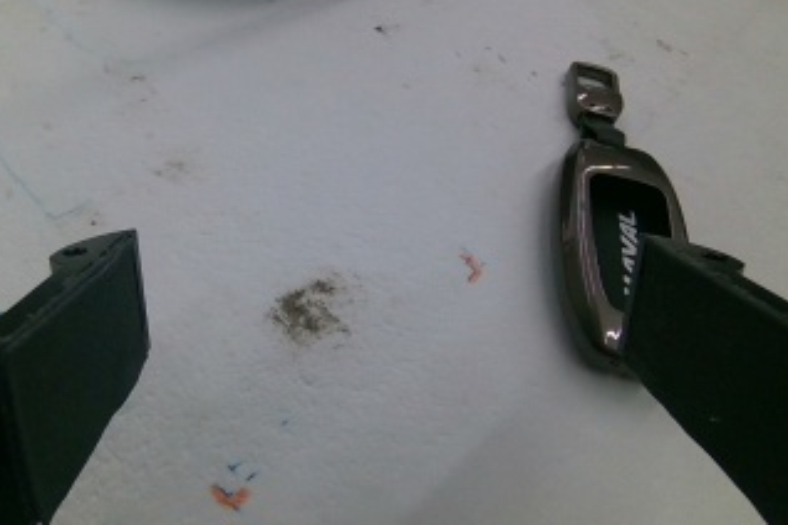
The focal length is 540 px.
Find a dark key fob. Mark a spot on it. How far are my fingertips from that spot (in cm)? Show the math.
Where the fingertips would meet: at (375, 263), depth ≈ 11.4 cm
Dark key fob: at (620, 204), depth ≈ 18.0 cm
Forward = object depth − fingertip depth = 18.0 − 11.4 = 6.6 cm
Right of the fingertips ≈ 8.8 cm
Down from the fingertips ≈ -1.5 cm
Total distance = √(forward² + right² + down²) = √(6.6² + 8.8² + (-1.5)²) = 11.1 cm
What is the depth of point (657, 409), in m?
0.152
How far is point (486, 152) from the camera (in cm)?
21.3
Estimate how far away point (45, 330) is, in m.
0.066
